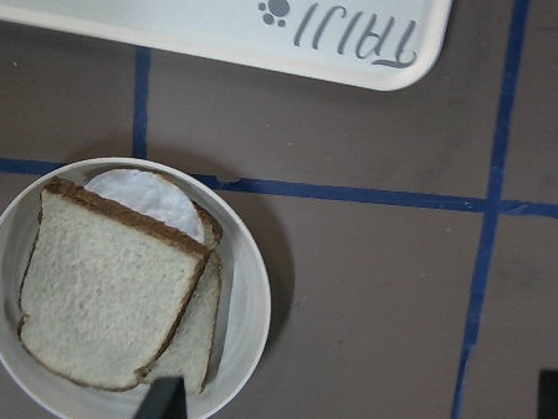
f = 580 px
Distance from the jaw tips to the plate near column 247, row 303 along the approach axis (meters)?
Roughly 0.242 m
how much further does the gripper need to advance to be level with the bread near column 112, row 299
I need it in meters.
Roughly 0.212 m
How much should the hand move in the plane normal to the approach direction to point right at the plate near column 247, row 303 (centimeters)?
6.0 cm to the left and 5.8 cm down
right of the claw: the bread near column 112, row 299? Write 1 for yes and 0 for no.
0
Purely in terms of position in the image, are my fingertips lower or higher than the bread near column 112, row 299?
Lower
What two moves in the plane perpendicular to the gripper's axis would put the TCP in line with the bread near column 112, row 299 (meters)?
0.145 m to the left and 0.045 m down
